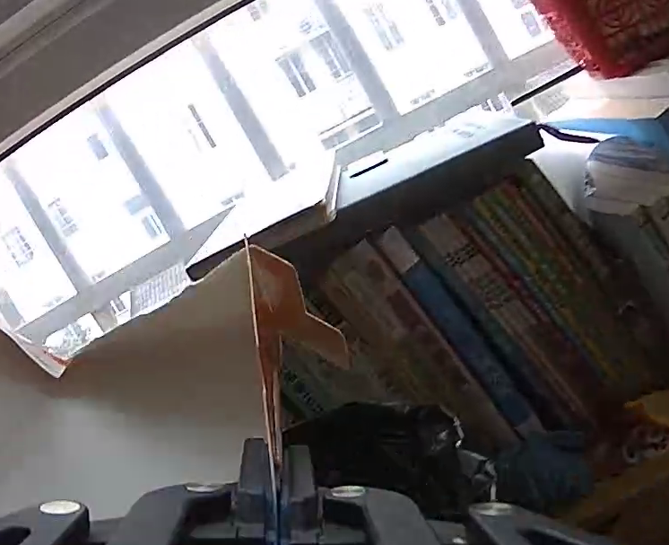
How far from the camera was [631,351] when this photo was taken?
1.424ft

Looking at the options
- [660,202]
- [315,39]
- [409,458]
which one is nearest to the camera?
[409,458]

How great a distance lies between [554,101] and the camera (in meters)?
0.459

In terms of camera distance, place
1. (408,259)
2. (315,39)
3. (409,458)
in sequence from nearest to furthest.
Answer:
(409,458) < (408,259) < (315,39)

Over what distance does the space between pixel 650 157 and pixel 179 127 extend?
0.418 metres

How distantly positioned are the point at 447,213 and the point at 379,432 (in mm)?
160

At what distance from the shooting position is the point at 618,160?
410 mm

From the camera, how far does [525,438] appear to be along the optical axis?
0.441 meters

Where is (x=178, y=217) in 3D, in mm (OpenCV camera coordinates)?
(-150, -53, 632)

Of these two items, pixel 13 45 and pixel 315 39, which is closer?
pixel 13 45

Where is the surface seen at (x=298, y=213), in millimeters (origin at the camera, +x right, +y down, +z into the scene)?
(-20, -33, 371)

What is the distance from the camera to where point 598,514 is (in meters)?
0.392

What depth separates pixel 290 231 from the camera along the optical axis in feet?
1.222

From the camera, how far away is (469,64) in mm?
603

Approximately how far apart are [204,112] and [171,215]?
0.104m

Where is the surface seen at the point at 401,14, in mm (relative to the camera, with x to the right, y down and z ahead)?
(65, -239, 589)

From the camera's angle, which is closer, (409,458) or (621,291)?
(409,458)

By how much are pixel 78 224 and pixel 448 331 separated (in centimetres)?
39.5

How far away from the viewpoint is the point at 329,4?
0.583 meters

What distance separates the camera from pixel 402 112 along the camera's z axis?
61.4cm

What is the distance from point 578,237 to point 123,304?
444mm

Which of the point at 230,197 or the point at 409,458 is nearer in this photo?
the point at 409,458

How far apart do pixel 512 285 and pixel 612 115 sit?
0.130 metres
